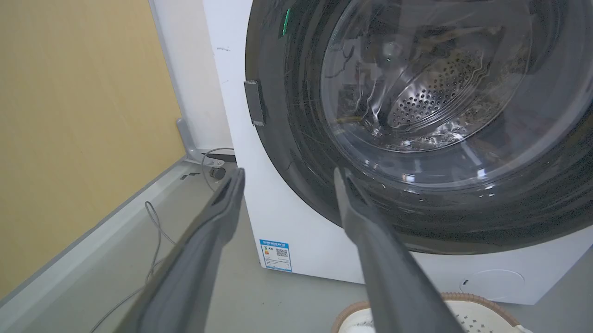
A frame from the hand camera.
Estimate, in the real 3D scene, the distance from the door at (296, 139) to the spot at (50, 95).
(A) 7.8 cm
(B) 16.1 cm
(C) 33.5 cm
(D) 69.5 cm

(D) 69.5 cm

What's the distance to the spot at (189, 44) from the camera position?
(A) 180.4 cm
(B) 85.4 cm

(B) 85.4 cm

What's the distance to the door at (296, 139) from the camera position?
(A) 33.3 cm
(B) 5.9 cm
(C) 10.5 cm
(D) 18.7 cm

(A) 33.3 cm

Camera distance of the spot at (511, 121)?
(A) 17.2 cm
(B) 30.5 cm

(B) 30.5 cm

